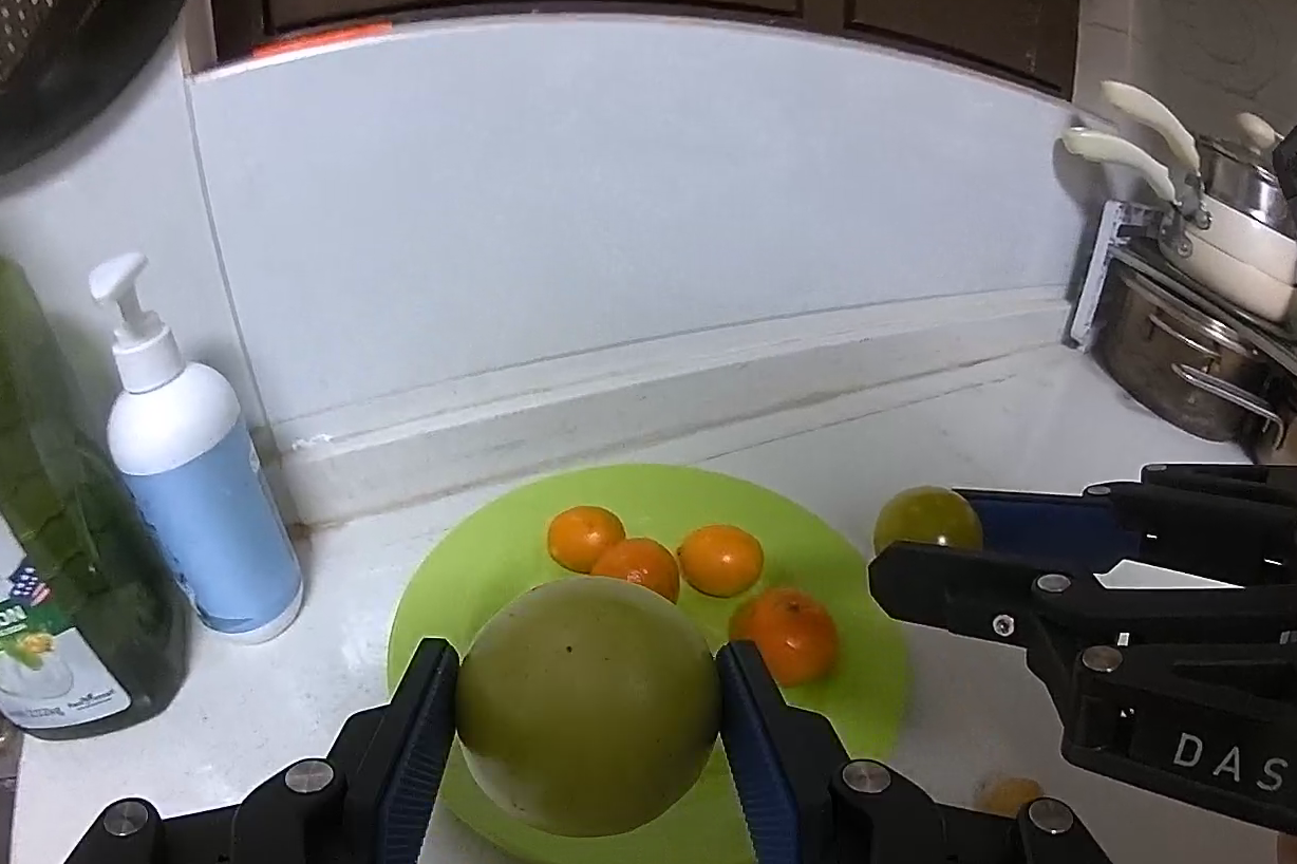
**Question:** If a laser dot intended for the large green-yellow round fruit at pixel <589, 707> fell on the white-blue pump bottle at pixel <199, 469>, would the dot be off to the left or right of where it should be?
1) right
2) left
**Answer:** 2

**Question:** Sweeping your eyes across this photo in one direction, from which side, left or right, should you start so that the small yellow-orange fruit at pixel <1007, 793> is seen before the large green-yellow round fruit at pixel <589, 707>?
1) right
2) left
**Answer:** 1

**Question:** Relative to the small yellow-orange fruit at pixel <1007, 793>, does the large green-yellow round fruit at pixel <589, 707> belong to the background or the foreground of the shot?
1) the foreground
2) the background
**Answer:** 1

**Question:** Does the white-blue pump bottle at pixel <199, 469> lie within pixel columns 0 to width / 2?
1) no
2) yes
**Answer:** 2

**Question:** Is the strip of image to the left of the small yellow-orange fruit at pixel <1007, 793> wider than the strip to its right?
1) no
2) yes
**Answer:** 2

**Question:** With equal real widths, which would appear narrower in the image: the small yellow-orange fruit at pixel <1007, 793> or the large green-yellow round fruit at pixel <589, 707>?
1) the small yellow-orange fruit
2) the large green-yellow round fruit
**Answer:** 1

